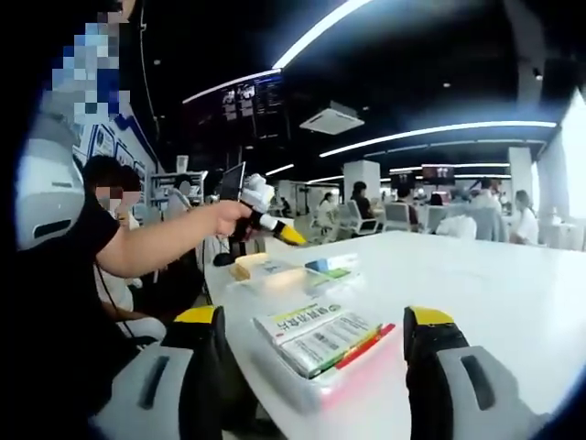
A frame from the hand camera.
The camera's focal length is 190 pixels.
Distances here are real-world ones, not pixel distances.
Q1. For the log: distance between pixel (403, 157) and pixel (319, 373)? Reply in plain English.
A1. Pixel (403, 157) and pixel (319, 373) are 516 cm apart.

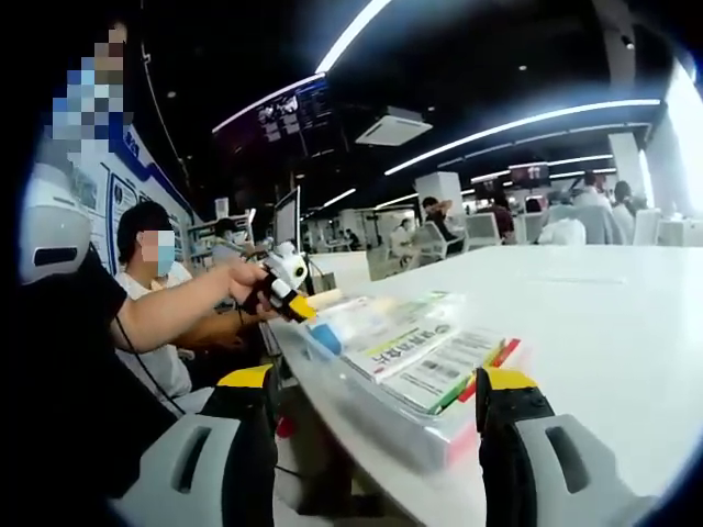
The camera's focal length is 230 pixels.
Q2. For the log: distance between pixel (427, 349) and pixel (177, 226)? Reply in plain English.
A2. Pixel (427, 349) and pixel (177, 226) are 411 cm apart.

